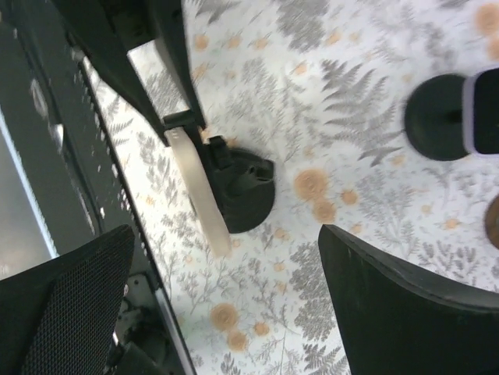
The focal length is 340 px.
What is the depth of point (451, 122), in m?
0.427
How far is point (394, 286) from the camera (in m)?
0.083
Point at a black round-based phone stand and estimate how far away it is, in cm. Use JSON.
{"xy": [433, 108], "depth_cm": 43.0}
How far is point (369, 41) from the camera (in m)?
0.438
